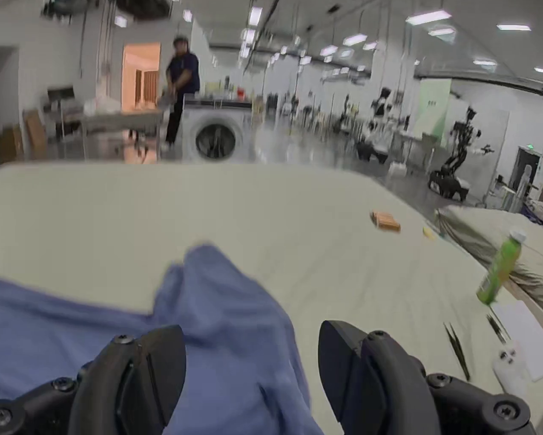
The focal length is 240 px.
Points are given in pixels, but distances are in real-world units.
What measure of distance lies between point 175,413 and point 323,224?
519 mm

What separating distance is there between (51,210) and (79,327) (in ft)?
1.489

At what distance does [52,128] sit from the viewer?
384.1cm

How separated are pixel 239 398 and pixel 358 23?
912.4 cm

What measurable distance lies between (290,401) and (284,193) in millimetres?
623

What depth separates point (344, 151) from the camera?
5.250 metres

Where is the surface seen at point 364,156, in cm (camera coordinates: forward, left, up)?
(448.9, -185.3, 120.4)

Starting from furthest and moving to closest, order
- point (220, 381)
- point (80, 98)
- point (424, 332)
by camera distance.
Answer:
1. point (80, 98)
2. point (424, 332)
3. point (220, 381)

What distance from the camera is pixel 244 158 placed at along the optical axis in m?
2.063

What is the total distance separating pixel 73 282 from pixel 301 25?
8.856 metres

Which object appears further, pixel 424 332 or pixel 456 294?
pixel 456 294

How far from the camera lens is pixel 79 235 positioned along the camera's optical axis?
42.4 cm

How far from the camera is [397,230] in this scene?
2.117ft

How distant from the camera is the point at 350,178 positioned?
1058 mm

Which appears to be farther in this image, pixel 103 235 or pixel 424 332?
pixel 103 235

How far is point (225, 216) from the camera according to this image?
585mm

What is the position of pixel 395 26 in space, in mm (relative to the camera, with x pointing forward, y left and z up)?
(4808, -3541, 5278)

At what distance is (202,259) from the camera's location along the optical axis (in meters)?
0.411

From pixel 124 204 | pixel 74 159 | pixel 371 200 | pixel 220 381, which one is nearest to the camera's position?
pixel 220 381

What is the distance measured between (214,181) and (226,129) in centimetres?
137.3

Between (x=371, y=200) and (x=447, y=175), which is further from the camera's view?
(x=447, y=175)

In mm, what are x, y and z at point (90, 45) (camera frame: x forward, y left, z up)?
(3903, 4500, 4400)

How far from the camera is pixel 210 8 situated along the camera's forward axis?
5.624 m
